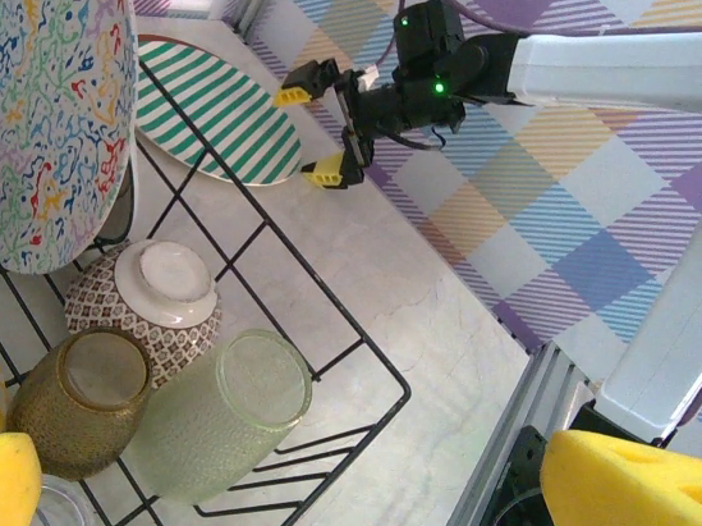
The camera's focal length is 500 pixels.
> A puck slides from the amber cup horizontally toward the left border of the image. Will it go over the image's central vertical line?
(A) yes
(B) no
B
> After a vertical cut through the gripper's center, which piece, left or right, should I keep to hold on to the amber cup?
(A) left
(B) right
A
